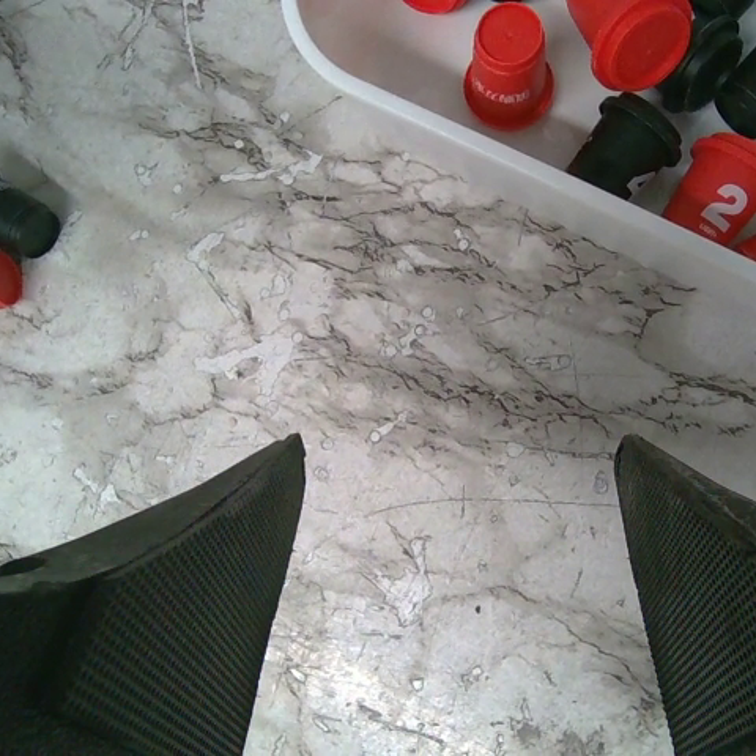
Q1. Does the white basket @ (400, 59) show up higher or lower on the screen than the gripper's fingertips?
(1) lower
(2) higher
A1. 2

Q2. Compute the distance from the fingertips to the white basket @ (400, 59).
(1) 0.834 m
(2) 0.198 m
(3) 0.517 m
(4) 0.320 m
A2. 2

